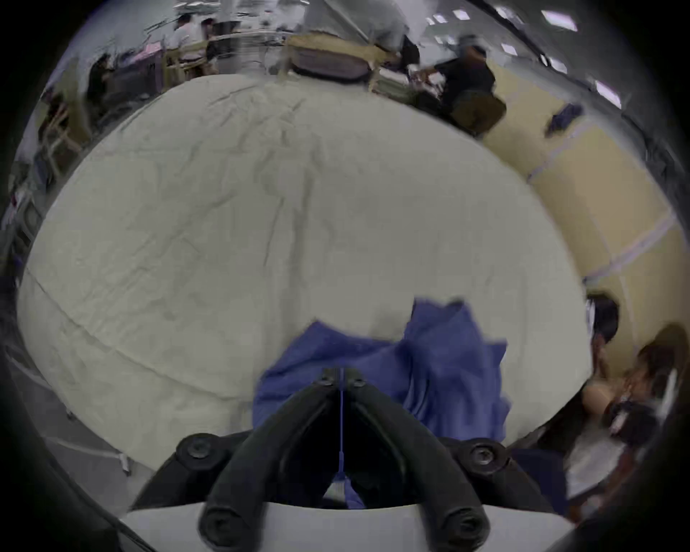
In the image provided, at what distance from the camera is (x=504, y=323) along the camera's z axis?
24.3 cm

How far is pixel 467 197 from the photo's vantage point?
36.0cm

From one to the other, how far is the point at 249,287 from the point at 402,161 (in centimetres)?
35.2

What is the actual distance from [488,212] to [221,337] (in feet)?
1.678

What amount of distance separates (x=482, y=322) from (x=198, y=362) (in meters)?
0.332

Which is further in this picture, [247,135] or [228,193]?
[247,135]

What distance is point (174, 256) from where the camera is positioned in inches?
6.85

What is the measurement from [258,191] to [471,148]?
758 millimetres

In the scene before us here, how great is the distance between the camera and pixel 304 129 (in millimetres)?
323

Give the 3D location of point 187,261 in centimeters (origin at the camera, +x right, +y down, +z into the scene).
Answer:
(-16.9, -1.7, 17.7)

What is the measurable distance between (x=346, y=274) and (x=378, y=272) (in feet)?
0.120

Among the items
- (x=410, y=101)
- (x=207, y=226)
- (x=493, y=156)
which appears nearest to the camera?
(x=207, y=226)

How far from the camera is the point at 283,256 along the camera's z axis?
20.5cm

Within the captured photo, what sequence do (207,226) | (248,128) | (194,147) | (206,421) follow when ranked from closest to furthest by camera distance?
(206,421)
(207,226)
(194,147)
(248,128)

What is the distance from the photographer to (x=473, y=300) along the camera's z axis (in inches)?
9.59

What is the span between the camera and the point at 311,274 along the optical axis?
20.5cm

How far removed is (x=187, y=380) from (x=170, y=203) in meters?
0.222

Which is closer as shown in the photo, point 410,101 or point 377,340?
point 377,340

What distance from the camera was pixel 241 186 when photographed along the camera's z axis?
23.2 centimetres

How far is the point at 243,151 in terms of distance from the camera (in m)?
0.262

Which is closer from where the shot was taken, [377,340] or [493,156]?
[377,340]

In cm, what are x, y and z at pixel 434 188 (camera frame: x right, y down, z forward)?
(16.5, -16.3, 33.3)

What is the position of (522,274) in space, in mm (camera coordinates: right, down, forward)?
(358, -5, 310)
